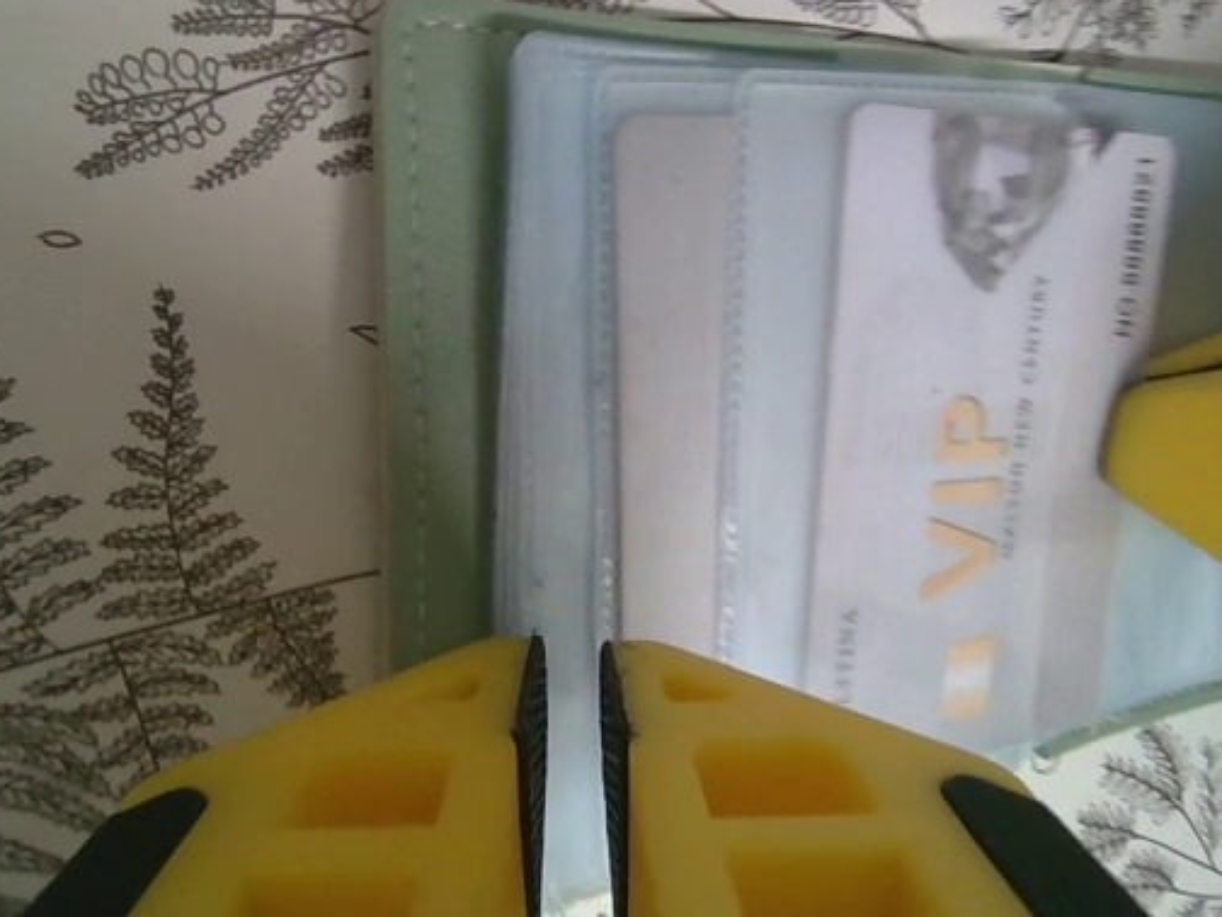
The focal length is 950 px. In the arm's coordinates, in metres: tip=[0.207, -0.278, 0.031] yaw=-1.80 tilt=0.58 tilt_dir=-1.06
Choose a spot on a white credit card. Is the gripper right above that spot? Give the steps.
White credit card: at (997, 236)
Going straight down, the gripper lands at: (521, 636)
Offset right in the picture ≈ 0.066 m
Offset up in the picture ≈ 0.045 m
Picture right, in the arm's axes = (cos(yaw), sin(yaw)) = (cos(-1.80), sin(-1.80)) = (-0.227, -0.974)
Picture up, in the arm's axes = (-sin(yaw), cos(yaw)) = (0.974, -0.227)
Move = offset right * picture right + offset up * picture up = 0.066 * (-0.227, -0.974) + 0.045 * (0.974, -0.227) = (0.029, -0.074) m
New position = tip + move = (0.207, -0.278) + (0.029, -0.074) = (0.236, -0.352) m
Distance to move = sqrt(0.029^2 + (-0.074)^2) = 0.079 m
Lined up (within 0.02 m)? 0.079 >= 0.02, so no
